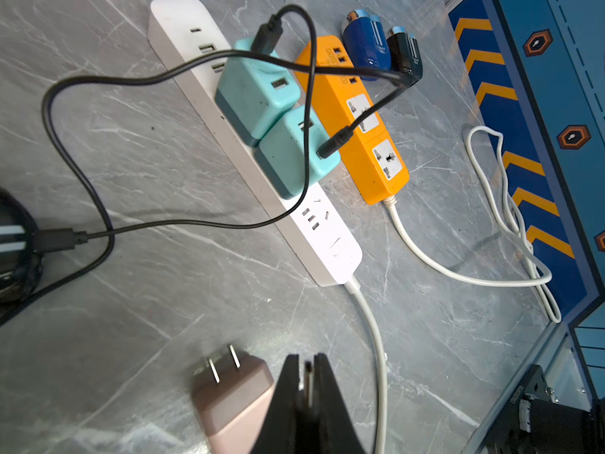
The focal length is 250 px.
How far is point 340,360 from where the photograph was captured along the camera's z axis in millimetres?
212

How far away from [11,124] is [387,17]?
467 millimetres

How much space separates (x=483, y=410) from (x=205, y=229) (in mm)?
375

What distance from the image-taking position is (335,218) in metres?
0.209

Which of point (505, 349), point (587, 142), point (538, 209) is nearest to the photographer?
point (505, 349)

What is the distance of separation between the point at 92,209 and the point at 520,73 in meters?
0.771

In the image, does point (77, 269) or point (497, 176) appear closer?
point (77, 269)

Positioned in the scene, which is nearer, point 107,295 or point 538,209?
point 107,295

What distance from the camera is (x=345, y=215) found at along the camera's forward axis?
0.821 feet

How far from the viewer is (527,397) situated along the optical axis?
0.346 m

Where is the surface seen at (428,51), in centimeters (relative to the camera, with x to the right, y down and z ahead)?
(23.1, -30.0, 45.4)

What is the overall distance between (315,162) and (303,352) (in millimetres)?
134

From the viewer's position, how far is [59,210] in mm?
137

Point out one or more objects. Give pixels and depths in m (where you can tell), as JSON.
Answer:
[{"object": "black cable", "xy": [70, 164]}, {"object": "pink charger", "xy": [235, 396], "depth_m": 0.138}, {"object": "small metal-tipped plug", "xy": [308, 383], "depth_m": 0.078}]

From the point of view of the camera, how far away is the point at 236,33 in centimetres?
22.6

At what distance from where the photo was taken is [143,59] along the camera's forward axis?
17.7 cm

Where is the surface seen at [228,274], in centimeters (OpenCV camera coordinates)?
(-5.1, 3.1, 17.7)

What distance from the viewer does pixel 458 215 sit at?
0.377 m
